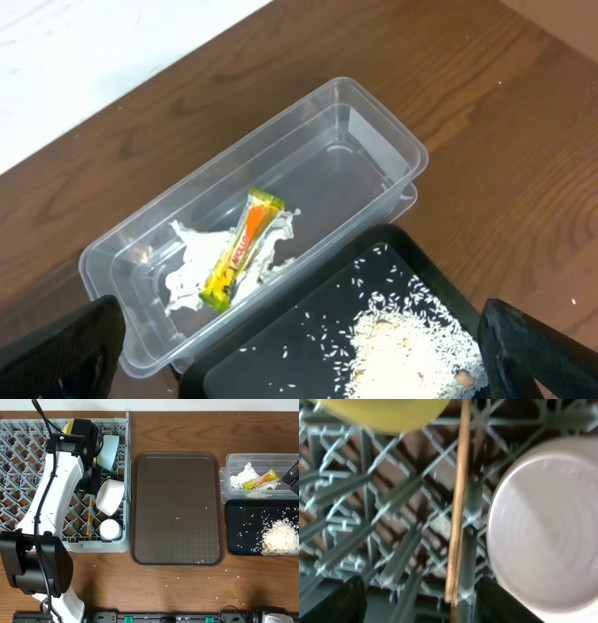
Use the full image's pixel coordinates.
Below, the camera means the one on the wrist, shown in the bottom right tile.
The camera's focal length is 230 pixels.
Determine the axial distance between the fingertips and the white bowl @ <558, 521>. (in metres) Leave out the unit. 0.033
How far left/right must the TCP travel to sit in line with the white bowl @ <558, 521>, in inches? right by 2.9
